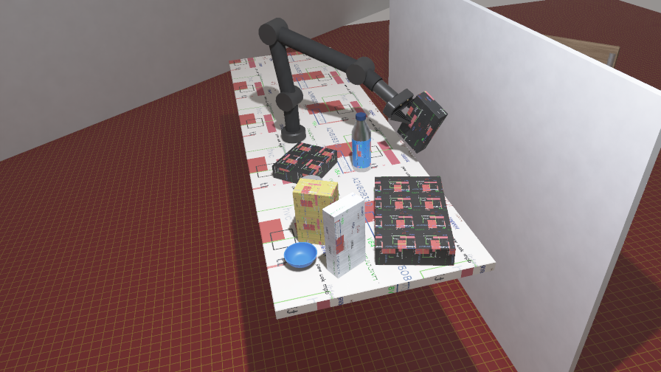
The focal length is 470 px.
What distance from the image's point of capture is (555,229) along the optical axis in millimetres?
1409

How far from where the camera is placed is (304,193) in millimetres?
1119

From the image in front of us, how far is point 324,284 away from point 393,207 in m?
0.280

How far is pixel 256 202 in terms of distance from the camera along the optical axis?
1.367 m

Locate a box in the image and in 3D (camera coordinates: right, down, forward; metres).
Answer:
(422, 122), at (0.265, -0.184, 1.368)

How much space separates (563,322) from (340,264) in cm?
81.7

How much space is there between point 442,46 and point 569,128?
0.797 meters

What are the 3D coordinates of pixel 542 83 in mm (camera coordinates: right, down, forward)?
(601, -290, 1345)

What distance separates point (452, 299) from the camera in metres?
2.101

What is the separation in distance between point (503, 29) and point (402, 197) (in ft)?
2.187

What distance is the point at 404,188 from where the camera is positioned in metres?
1.290

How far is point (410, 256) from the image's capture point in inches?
43.55

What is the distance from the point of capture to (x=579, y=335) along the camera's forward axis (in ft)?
4.545

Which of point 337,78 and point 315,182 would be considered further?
point 337,78

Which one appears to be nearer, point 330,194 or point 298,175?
point 330,194

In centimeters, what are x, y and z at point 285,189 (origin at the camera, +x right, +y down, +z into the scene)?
(-13.5, 1.0, 141.4)

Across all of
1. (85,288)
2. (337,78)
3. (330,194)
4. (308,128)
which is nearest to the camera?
(330,194)

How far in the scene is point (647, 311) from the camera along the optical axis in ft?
6.517
